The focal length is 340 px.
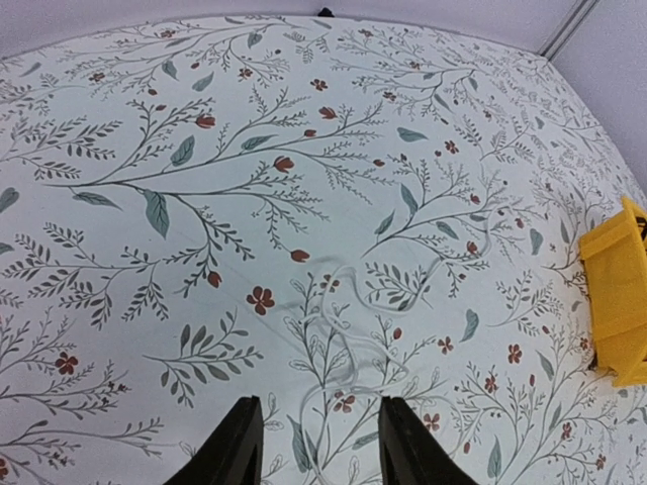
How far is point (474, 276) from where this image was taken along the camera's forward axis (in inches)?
9.97

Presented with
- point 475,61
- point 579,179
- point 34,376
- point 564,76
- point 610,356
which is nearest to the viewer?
point 34,376

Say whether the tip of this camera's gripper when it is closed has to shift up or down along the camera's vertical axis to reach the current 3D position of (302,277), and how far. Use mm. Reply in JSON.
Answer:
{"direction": "up", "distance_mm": 27}

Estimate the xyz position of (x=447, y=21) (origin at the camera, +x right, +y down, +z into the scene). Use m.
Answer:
(0.213, -0.362, 0.473)

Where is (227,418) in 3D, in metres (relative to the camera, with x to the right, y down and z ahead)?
(-0.024, 0.047, 0.078)

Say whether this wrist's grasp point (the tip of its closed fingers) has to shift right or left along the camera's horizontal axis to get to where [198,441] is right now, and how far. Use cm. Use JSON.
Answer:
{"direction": "left", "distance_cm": 6.7}

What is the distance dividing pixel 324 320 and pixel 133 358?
117 millimetres

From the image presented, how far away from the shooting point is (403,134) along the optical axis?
0.303m

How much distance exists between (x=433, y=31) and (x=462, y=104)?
0.175 m

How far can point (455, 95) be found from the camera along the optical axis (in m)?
0.364

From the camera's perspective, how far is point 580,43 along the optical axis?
526mm

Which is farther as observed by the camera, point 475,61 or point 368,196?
point 475,61

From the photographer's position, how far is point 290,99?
28.7 centimetres

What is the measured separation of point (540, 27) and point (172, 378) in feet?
2.753

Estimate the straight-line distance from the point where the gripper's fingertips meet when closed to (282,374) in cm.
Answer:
10.1

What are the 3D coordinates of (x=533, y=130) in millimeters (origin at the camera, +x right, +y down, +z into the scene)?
(285, -143, 387)

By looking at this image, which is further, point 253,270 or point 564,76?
point 564,76

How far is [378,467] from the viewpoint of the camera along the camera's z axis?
174mm

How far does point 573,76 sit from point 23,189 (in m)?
0.936

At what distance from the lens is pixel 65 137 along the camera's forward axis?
21.5 cm

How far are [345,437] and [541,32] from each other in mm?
813

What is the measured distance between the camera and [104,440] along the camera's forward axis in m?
0.143

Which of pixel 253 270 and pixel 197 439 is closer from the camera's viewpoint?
pixel 197 439

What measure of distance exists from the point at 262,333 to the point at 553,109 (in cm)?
55.2

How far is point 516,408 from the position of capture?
211mm

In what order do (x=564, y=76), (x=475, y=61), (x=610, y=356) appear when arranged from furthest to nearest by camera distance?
(x=564, y=76) → (x=475, y=61) → (x=610, y=356)

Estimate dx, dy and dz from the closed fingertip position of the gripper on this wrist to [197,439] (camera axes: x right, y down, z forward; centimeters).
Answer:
(-6.8, 5.9, 6.5)
